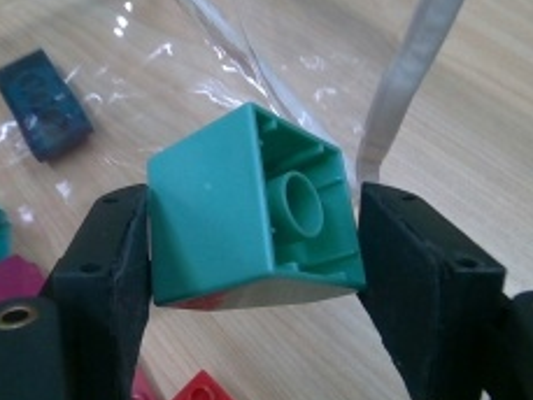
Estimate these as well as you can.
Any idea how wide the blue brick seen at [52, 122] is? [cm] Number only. 3.0
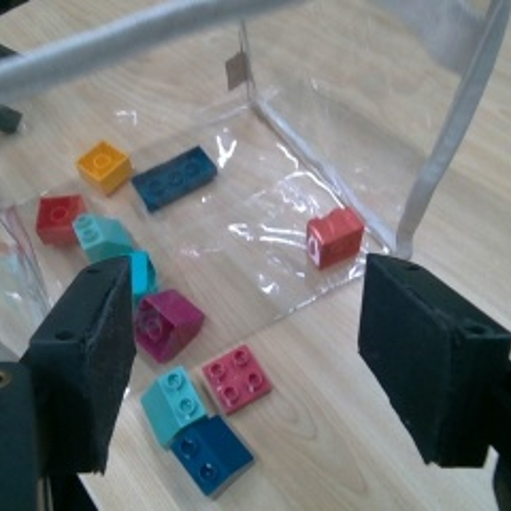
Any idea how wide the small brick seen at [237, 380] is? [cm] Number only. 3.1
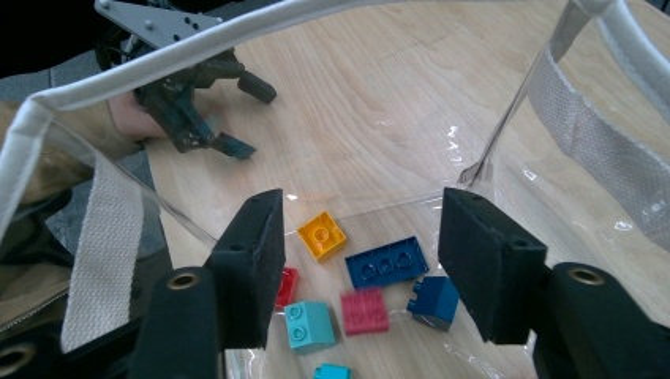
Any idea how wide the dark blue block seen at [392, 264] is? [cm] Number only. 3.1
